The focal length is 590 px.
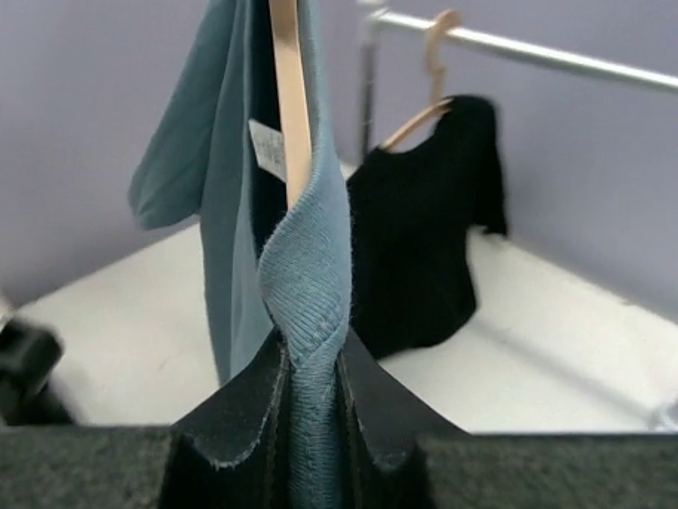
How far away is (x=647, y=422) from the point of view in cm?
73.0

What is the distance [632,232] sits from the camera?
34.79 inches

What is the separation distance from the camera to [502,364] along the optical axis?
0.808 metres

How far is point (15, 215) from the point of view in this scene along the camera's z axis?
887mm

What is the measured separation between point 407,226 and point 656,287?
42.0 cm

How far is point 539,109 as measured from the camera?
90.9 centimetres

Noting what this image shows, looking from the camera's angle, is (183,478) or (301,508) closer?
(183,478)

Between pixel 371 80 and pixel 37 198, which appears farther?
pixel 37 198

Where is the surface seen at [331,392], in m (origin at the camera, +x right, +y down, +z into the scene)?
(-0.001, 0.027, 0.113)

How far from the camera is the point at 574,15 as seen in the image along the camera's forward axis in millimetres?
808

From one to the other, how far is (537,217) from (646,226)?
0.572 ft

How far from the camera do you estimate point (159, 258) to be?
39.47 inches

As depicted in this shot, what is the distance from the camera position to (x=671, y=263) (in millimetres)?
862

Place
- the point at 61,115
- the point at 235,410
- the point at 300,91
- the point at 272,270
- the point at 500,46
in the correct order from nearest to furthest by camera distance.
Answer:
1. the point at 235,410
2. the point at 272,270
3. the point at 300,91
4. the point at 500,46
5. the point at 61,115

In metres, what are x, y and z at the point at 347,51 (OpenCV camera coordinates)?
(0.017, -0.405, 1.157)

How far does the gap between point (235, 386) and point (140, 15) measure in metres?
0.929

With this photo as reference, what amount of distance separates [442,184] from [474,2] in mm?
324

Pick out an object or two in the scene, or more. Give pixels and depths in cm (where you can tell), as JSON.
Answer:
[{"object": "shirt", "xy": [307, 273], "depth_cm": 11.9}, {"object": "rail", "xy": [577, 61], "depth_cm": 59.5}, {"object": "hanger", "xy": [282, 43]}, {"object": "black garment", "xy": [422, 236], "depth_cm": 82.2}]
